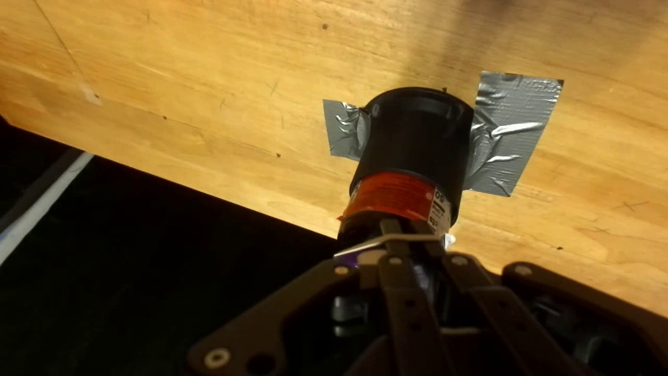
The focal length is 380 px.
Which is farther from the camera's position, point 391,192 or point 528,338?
point 391,192

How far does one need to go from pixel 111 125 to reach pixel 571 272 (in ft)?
1.878

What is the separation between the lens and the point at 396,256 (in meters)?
0.129

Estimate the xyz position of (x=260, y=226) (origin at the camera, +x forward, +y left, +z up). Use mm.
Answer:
(761, 151, -72)

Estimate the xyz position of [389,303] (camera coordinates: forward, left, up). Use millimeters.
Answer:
(97, -13, -29)

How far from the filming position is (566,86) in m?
0.240

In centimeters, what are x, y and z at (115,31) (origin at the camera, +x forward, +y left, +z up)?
(34.1, 19.7, 14.1)

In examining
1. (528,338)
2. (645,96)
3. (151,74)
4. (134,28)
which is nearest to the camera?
(528,338)

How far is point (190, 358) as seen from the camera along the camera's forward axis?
0.084 m

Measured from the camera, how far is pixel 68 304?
2.216ft

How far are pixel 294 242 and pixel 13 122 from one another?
19.45 inches

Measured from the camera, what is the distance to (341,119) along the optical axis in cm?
33.5

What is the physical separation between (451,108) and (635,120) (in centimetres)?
11.3

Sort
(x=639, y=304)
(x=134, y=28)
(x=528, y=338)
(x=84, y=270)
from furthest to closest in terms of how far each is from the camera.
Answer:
(x=84, y=270) > (x=639, y=304) > (x=134, y=28) > (x=528, y=338)

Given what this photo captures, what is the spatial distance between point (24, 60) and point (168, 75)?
20.8 cm

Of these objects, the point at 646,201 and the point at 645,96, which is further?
the point at 646,201

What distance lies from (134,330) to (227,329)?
2.236ft

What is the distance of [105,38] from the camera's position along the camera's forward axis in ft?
1.162

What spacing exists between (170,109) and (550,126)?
36.4 centimetres

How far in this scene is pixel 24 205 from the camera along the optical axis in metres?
0.745

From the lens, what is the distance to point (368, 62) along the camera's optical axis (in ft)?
0.906

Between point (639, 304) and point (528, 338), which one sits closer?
point (528, 338)

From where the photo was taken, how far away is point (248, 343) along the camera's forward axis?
8.8 cm
